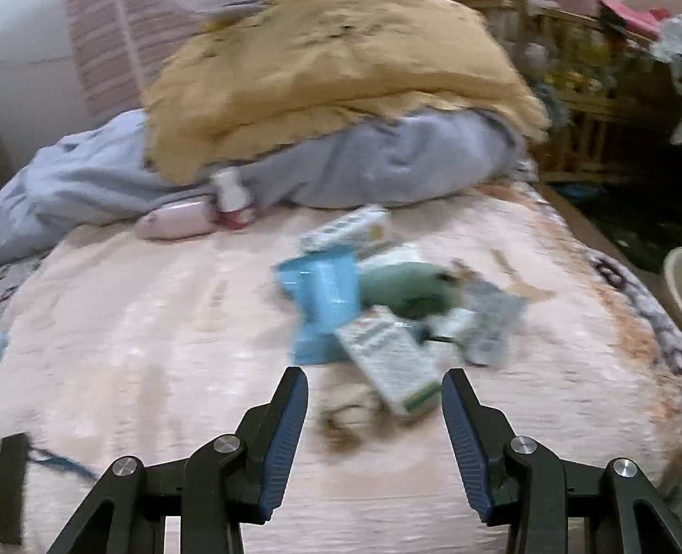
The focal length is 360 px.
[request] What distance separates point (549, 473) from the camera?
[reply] Its depth is about 5.9 centimetres.
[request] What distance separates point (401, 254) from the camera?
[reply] Its depth is about 44.2 centimetres.
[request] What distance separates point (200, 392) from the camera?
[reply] Its depth is about 34.8 centimetres.
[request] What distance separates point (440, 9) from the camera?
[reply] Its depth is about 49.5 centimetres.
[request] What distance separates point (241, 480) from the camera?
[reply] Its depth is about 6.9 centimetres.
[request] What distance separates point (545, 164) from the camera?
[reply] Its depth is about 105.6 centimetres.
